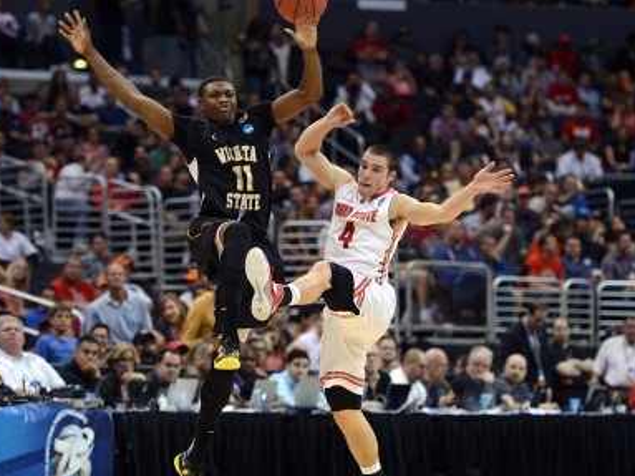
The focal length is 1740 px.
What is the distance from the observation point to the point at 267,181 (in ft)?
38.4

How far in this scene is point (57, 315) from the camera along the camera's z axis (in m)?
17.2

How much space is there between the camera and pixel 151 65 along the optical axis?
96.0 ft

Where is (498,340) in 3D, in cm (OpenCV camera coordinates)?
(236, 134, 2281)

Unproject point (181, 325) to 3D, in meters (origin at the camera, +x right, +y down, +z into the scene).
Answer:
(-1.51, 0.97, 19.24)

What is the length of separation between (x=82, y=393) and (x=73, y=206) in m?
7.99

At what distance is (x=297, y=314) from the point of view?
2269cm

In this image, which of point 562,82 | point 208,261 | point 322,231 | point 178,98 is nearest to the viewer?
point 208,261

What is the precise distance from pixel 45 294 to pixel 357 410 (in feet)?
28.5

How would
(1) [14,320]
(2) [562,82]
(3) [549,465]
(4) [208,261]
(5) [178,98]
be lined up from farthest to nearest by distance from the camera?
(2) [562,82], (5) [178,98], (3) [549,465], (1) [14,320], (4) [208,261]

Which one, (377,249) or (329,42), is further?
(329,42)

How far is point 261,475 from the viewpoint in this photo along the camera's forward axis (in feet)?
53.8

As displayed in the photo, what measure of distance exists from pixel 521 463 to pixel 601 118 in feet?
45.7

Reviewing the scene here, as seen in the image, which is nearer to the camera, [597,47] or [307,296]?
[307,296]

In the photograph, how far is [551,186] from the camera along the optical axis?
2605cm

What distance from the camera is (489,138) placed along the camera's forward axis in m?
28.5

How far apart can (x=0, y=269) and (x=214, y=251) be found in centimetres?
949

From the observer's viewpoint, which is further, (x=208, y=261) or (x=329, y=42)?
(x=329, y=42)

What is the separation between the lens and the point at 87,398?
15.2 m

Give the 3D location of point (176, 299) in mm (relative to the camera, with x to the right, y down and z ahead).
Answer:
(-1565, 681, 19289)

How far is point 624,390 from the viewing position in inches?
816

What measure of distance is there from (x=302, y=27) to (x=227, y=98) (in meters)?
0.68

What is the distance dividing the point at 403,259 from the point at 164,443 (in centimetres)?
875
